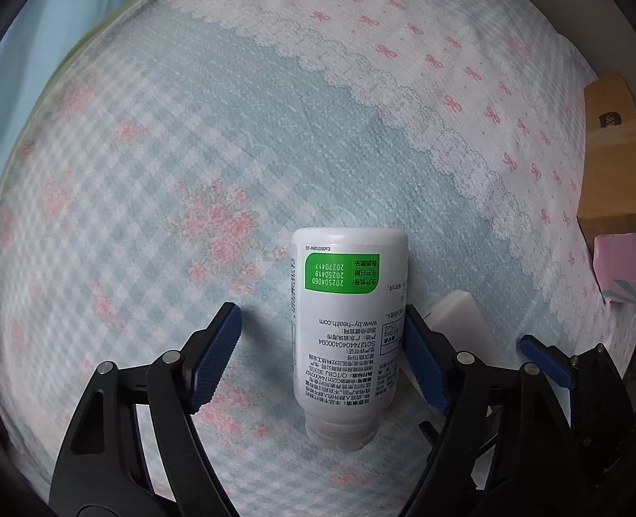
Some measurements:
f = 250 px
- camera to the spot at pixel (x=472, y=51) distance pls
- 13.1 cm
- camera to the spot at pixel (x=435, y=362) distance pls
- 7.3 cm
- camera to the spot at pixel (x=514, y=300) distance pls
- 13.7 cm
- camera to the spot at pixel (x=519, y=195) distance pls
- 13.6 cm
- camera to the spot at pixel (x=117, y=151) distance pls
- 11.5 cm
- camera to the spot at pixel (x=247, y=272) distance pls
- 12.3 cm
